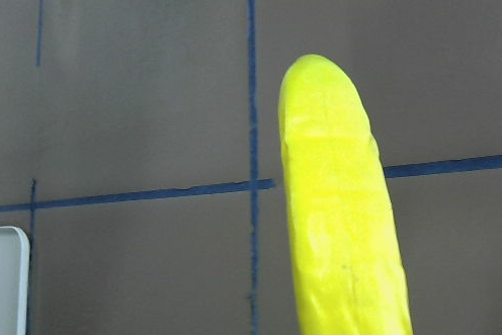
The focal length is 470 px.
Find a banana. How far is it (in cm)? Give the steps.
Location: (347, 268)
Endpoints: (293, 262), (398, 249)
Size in the image = sqrt((398 - 293)^2 + (262 - 249)^2) = 106 px
True size ≈ 2.9 cm
Depth = focal length * true size / size in the image = 470 * 2.9 / 106 = 12.9 cm
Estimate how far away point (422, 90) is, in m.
0.393
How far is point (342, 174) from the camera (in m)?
0.135
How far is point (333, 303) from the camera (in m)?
0.119
